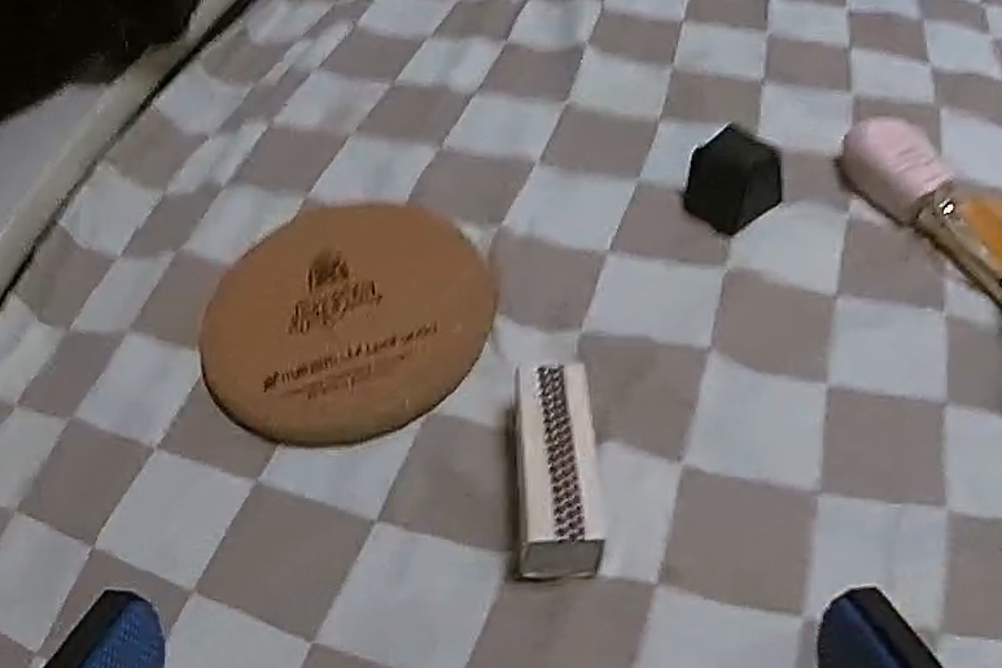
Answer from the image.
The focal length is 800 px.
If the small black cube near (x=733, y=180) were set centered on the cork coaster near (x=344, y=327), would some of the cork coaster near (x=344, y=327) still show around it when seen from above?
yes

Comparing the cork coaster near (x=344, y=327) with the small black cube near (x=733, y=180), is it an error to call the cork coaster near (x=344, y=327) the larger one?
no

